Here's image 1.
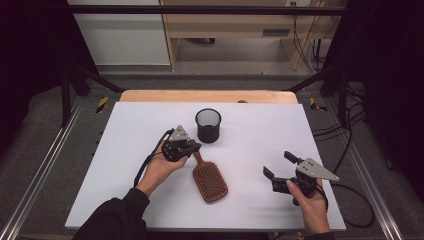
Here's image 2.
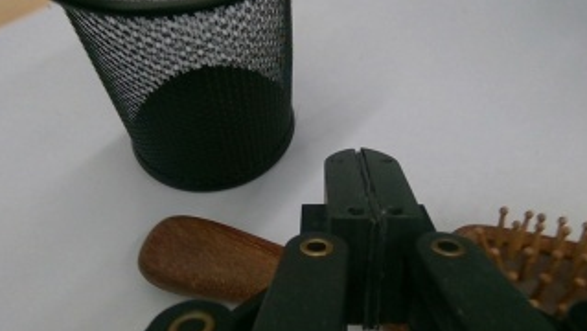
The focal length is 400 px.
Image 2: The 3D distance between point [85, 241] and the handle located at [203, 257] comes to 61 mm.
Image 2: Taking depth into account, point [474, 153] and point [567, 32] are 138 mm apart.
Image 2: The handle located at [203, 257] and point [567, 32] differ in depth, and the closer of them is the handle located at [203, 257].
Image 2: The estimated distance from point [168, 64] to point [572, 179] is 190 mm.
